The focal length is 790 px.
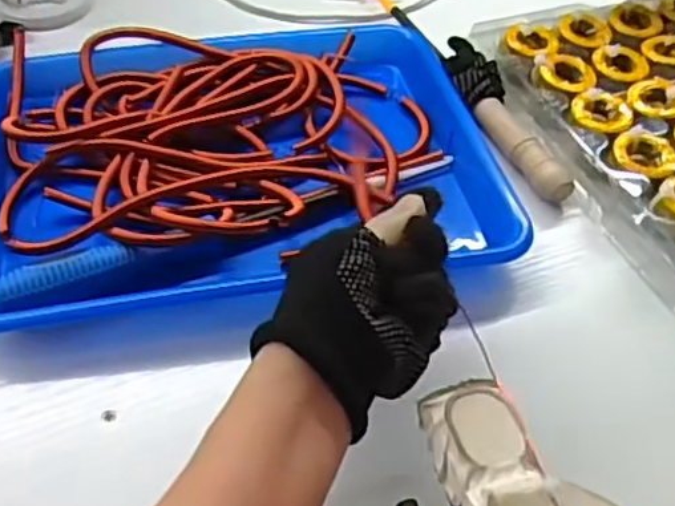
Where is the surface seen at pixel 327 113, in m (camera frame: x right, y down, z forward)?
(-0.007, -0.099, 0.564)

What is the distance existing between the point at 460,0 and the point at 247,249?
340 mm

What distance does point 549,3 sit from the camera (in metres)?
0.679

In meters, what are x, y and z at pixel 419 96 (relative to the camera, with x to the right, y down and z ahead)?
(0.059, -0.115, 0.589)

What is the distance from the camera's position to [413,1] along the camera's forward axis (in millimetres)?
695

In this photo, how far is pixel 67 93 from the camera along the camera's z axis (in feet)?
1.829

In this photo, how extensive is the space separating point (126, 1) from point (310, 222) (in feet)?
1.047

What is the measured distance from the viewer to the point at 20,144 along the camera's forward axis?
1.716ft

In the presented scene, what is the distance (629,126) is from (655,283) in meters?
0.112

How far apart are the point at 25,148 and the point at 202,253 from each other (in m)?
0.159

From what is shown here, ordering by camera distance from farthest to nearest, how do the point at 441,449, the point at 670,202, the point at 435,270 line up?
the point at 670,202, the point at 435,270, the point at 441,449

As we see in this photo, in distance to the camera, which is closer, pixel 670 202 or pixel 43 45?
pixel 670 202

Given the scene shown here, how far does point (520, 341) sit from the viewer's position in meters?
0.500

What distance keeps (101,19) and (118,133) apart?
19.6 centimetres

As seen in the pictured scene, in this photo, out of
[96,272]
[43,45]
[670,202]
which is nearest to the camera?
[96,272]

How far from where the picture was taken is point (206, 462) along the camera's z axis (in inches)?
11.87

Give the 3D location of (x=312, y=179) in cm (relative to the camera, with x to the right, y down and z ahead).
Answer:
(-1.6, -4.8, 52.2)

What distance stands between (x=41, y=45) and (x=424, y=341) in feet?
1.408

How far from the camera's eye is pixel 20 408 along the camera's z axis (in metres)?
0.403

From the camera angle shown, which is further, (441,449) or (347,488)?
(347,488)

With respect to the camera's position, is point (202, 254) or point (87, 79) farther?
point (87, 79)

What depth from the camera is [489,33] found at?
2.013ft

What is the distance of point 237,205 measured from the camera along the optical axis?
1.598ft
